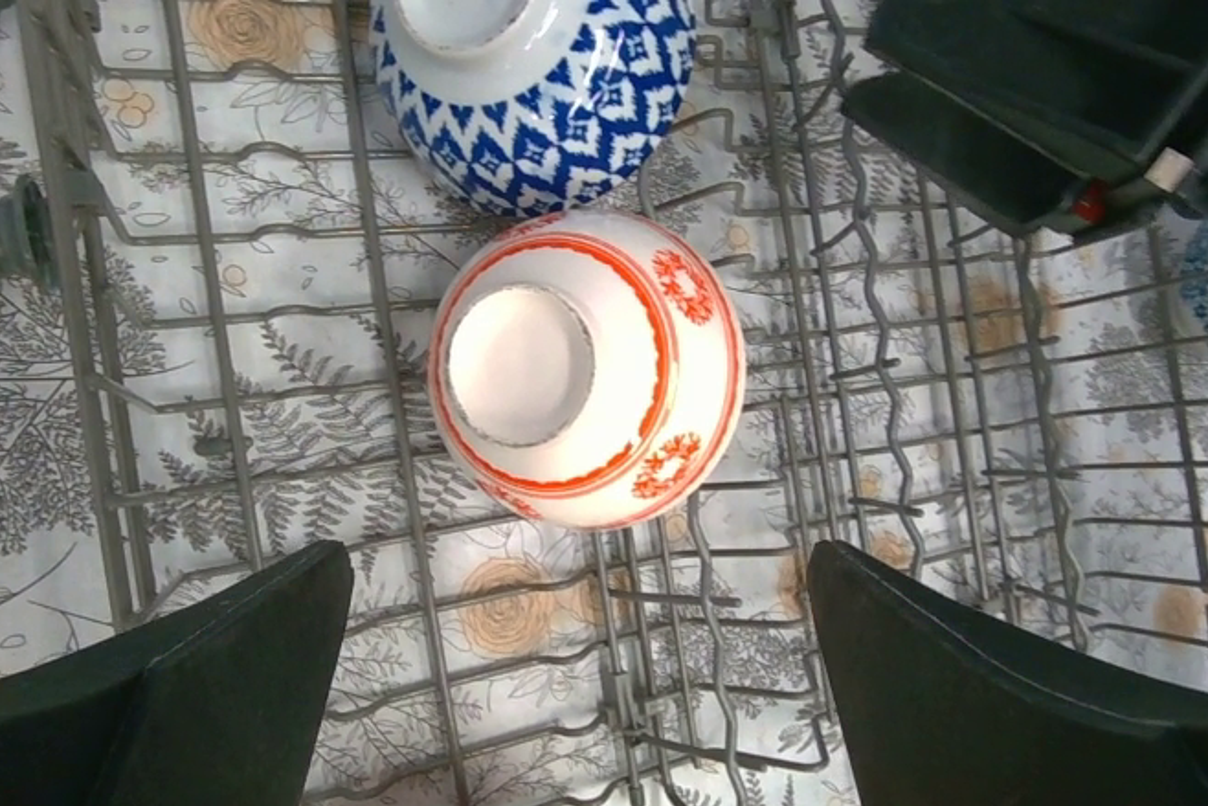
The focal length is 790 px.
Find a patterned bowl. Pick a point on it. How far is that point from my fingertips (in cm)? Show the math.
Where the fingertips would meet: at (583, 549), depth ≈ 14.9 cm
Patterned bowl: at (529, 83), depth ≈ 23.7 cm
Ahead = object depth - fingertip depth = 23.7 - 14.9 = 8.8 cm
Right of the fingertips ≈ -1.8 cm
Down from the fingertips ≈ -12.9 cm
Total distance = √(ahead² + right² + down²) = √(8.8² + (-1.8)² + (-12.9)²) = 15.7 cm
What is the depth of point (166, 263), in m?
0.273
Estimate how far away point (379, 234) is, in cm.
29.8
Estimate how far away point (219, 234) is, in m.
0.274
